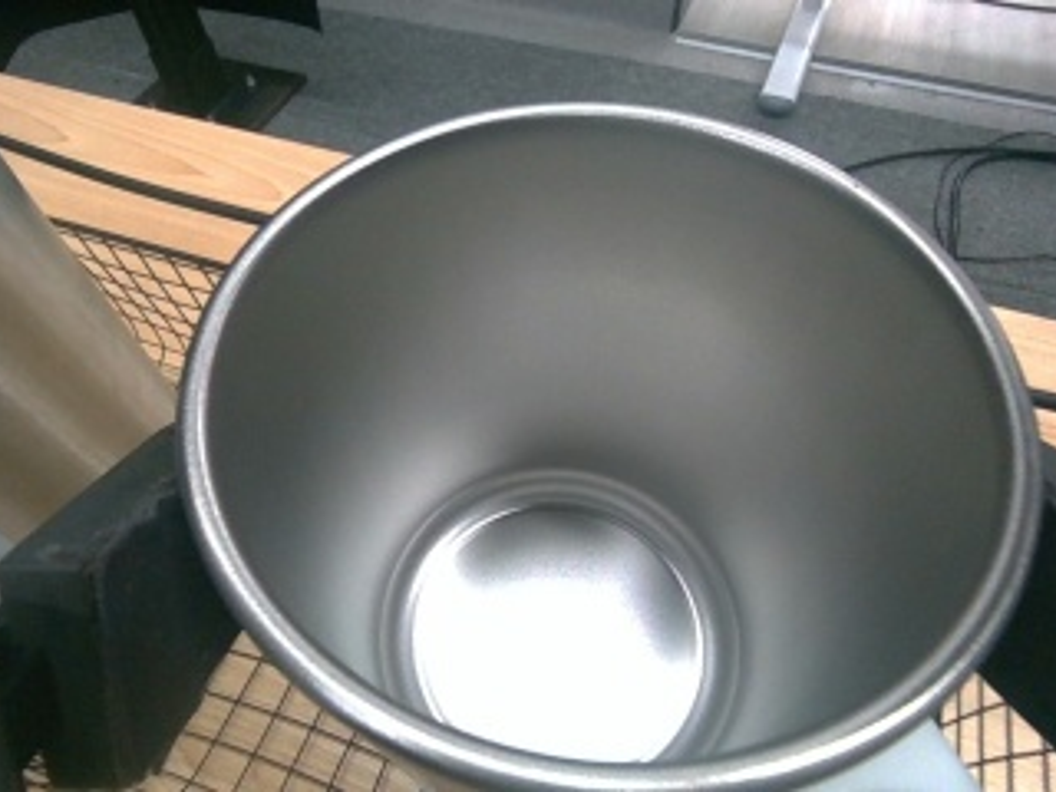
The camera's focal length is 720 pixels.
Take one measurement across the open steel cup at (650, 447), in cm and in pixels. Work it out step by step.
True size ≈ 8.0 cm
Edge pixels: (183, 447), (1037, 447)
Apparent size = 1037 − 183 = 854 px
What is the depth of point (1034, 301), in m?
1.136
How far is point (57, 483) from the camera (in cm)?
17.0
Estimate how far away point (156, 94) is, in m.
1.483
